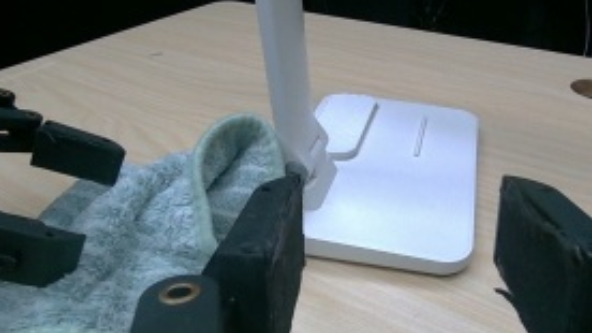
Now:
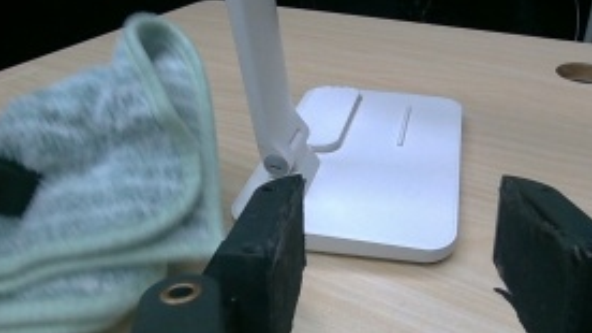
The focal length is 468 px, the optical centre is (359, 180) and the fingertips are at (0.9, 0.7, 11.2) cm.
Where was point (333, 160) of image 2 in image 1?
[350, 168]
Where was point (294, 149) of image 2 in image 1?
[314, 156]
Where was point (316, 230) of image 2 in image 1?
[333, 238]
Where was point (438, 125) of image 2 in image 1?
[454, 137]
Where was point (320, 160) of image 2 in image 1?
[337, 167]
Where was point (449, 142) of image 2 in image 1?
[465, 155]
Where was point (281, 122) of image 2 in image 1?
[303, 128]
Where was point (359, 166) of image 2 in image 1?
[375, 175]
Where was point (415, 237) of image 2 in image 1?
[430, 249]
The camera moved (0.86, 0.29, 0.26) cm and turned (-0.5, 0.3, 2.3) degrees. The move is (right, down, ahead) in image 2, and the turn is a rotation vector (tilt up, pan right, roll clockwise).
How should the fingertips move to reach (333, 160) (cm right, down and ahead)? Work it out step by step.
In image 1: (350, 168)
Lens distortion: small
Corrected for the turn = (350, 168) rotated by (0.5, -0.3, -2.3) degrees = (347, 164)
Parallax in x = 347 - 333 = 14 px
Pixels from centre = 347 - 359 = -12 px
Depth = (focal length * move right - pixels from centre * move ahead) / parallax = (468 * 0.86 - (-12) * 0.26) / 14 = (402.48 - (-3.12)) / 14 = 405.6 / 14 = 29.0 cm
Right of the camera = (x - centre x) * depth / focal length = (333 - 359) * 29.0 / 468 = -1.6 cm
Down from the camera = (y - centre y) * depth / focal length = (160 - 180) * 29.0 / 468 = -1.2 cm
Offset = (right, down, depth) - fingertips = (-1.6, -1.2, 29.0) - (0.9, 0.7, 11.2) = (-2.5, -1.9, 17.8) cm
Between the fingers? no
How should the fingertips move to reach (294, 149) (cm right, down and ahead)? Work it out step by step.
In image 1: (314, 156)
Lens distortion: small
Corrected for the turn = (314, 156) rotated by (0.5, -0.3, -2.3) degrees = (310, 154)
Parallax in x = 310 - 294 = 16 px
Pixels from centre = 310 - 359 = -49 px
Depth = (focal length * move right - pixels from centre * move ahead) / parallax = (468 * 0.86 - (-49) * 0.26) / 16 = (402.48 - (-12.74)) / 16 = 415.22 / 16 = 26.0 cm
Right of the camera = (x - centre x) * depth / focal length = (294 - 359) * 26.0 / 468 = -3.6 cm
Down from the camera = (y - centre y) * depth / focal length = (149 - 180) * 26.0 / 468 = -1.7 cm
Offset = (right, down, depth) - fingertips = (-3.6, -1.7, 26.0) - (0.9, 0.7, 11.2) = (-4.5, -2.4, 14.8) cm
Between the fingers? no
